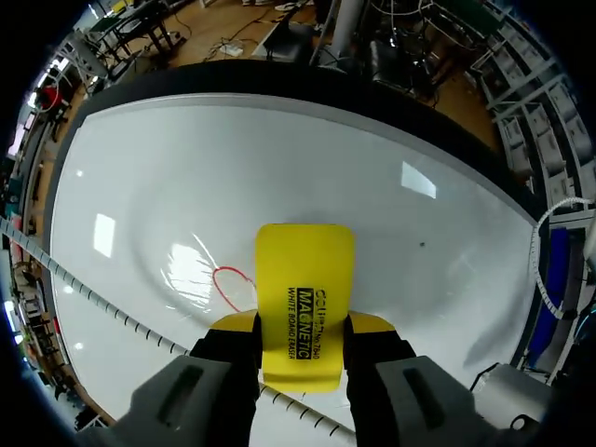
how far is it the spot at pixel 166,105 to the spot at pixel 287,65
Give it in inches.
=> 5.1 inches
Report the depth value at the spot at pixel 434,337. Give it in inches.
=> 5.3 inches
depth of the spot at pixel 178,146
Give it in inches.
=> 5.2 inches
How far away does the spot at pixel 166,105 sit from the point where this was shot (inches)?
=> 5.3 inches
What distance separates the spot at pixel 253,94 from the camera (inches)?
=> 5.5 inches
